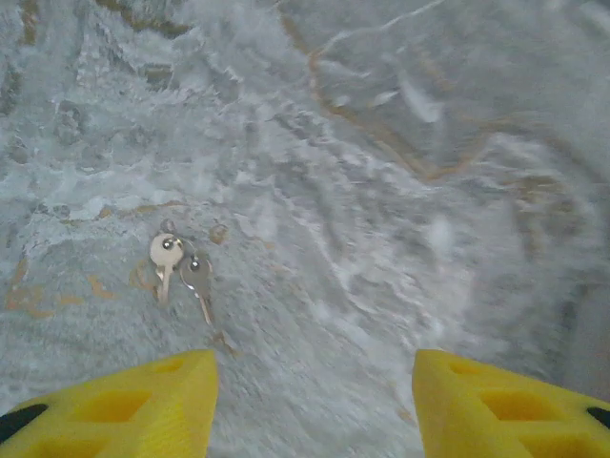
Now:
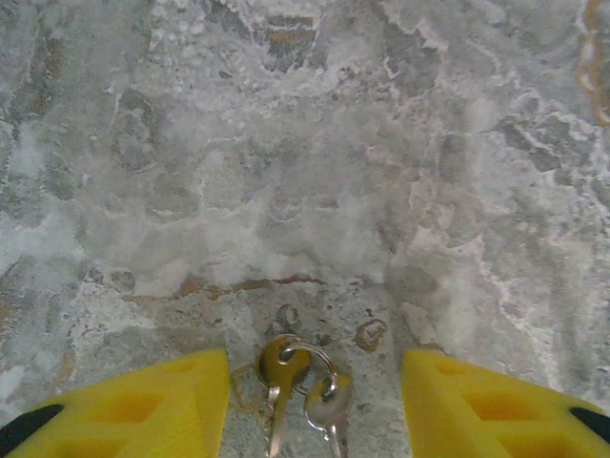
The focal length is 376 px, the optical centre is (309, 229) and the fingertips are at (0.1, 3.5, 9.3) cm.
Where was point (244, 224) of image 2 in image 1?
[138, 174]
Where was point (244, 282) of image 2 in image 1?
[139, 207]
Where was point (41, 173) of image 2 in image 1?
[6, 148]
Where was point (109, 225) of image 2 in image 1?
[52, 178]
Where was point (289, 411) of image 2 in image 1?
[171, 284]
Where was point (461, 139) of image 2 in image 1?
[256, 125]
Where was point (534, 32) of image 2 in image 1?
[286, 73]
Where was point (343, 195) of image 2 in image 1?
[194, 155]
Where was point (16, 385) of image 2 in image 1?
out of view
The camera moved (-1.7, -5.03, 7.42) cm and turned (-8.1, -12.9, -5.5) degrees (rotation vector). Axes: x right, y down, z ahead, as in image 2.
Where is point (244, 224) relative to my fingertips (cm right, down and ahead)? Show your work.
In image 1: (138, 174)
Lens distortion: small
Without the rotation = (138, 174) rotated by (8.1, 12.9, 5.5) degrees = (236, 112)
Parallax in y = 112 - 224 = -112 px
Pixels from centre = 112 - 229 = -117 px
Depth = (focal length * move down - pixels from centre * move ahead) / parallax = (376 * (-5.03) - (-117) * 7.42) / (-112) = (-1891.28 - (-868.14)) / (-112) = -1023.14 / (-112) = 9.1 cm
Right of the camera = (x - centre x) * depth / focal length = (244 - 309) * 9.1 / 376 = -1.6 cm
Down from the camera = (y - centre y) * depth / focal length = (224 - 229) * 9.1 / 376 = -0.1 cm
From the fingertips = (right, down, depth) - fingertips = (-1.6, -0.1, 9.1) - (0.1, 3.5, 9.3) = (-1.7, -3.6, -0.2) cm
Between the fingers? no
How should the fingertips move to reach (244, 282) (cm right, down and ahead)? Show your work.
In image 1: (139, 207)
Lens distortion: small
Without the rotation = (139, 207) rotated by (8.1, 12.9, 5.5) degrees = (236, 145)
Parallax in y = 145 - 282 = -137 px
Pixels from centre = 145 - 229 = -84 px
Depth = (focal length * move down - pixels from centre * move ahead) / parallax = (376 * (-5.03) - (-84) * 7.42) / (-137) = (-1891.28 - (-623.28)) / (-137) = -1268 / (-137) = 9.3 cm
Right of the camera = (x - centre x) * depth / focal length = (244 - 309) * 9.3 / 376 = -1.6 cm
Down from the camera = (y - centre y) * depth / focal length = (282 - 229) * 9.3 / 376 = 1.3 cm
From the fingertips = (right, down, depth) - fingertips = (-1.6, 1.3, 9.3) - (0.1, 3.5, 9.3) = (-1.7, -2.2, 0.0) cm
Between the fingers? no
